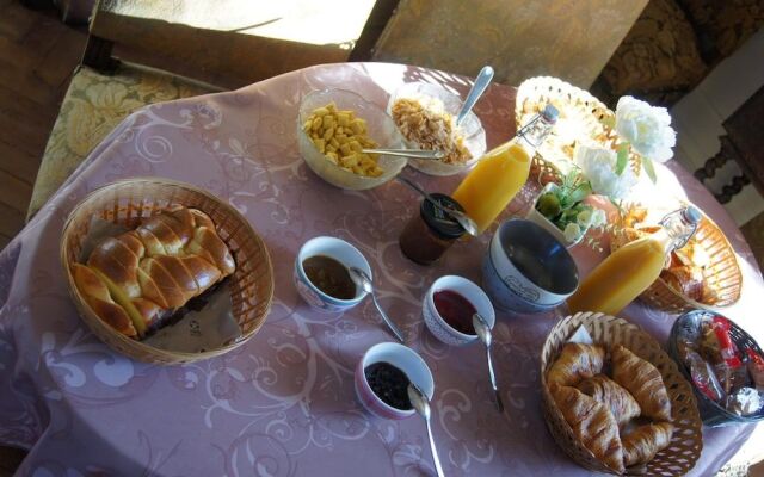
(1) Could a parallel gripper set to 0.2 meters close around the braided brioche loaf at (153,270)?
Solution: Yes.
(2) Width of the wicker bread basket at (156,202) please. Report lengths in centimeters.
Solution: Around 28.8 centimeters.
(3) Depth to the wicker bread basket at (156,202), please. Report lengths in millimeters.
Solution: Around 1311 millimeters.
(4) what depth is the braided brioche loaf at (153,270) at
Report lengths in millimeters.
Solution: Around 1236 millimeters.
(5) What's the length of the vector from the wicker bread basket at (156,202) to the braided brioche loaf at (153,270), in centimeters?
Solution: Around 11.6 centimeters.
